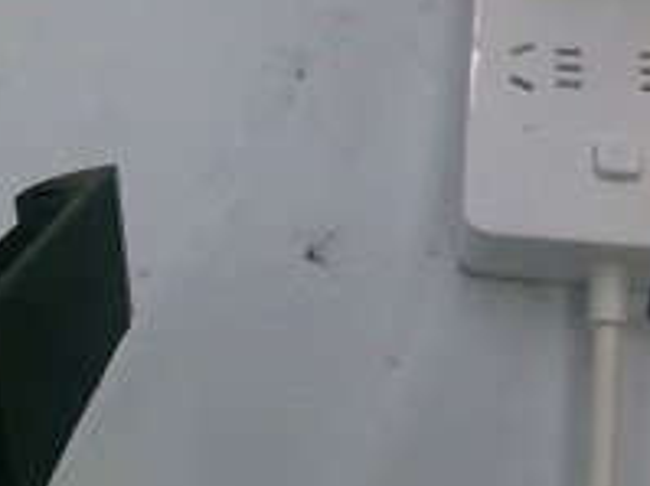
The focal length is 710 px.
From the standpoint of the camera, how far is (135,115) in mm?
267

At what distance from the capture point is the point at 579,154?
20.5 centimetres

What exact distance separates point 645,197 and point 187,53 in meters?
0.18

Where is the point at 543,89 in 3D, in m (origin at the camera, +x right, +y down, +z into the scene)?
(0.068, -0.048, 0.216)

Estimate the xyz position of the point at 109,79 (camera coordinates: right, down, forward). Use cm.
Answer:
(-8.5, -6.5, 27.7)

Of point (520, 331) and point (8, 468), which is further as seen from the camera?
point (520, 331)

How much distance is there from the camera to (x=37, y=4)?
0.30m

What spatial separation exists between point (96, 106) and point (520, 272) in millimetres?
170

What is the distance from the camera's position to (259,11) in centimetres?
28.3

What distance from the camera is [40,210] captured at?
9.0 centimetres

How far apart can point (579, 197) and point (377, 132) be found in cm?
7.9

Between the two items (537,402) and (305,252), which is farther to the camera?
(305,252)

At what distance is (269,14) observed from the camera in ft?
0.93

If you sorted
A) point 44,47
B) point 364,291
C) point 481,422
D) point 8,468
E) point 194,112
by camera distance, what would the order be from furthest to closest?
point 44,47 → point 194,112 → point 364,291 → point 481,422 → point 8,468

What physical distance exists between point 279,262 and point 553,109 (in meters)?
0.10

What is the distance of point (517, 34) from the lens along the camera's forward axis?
0.23 m

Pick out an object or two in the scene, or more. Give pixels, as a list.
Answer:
- cable (602, 428)

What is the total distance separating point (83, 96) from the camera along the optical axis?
0.27m
